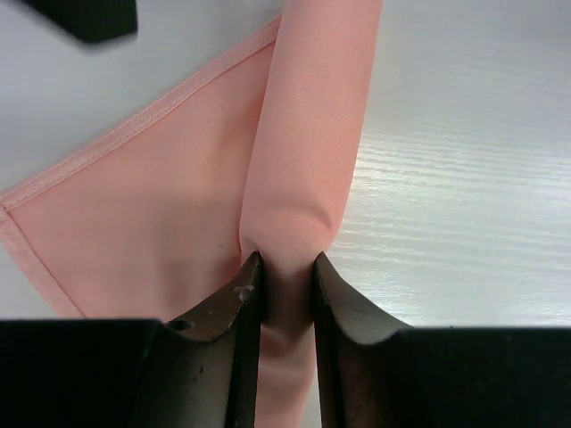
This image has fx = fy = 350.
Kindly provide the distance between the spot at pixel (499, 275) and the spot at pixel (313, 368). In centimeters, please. 9.6 cm
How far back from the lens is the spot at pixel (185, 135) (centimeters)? 15.3 cm
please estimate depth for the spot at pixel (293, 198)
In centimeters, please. 13.3 cm
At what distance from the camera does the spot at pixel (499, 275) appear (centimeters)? 16.2 cm
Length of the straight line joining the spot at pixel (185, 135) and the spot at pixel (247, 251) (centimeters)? 5.9 cm
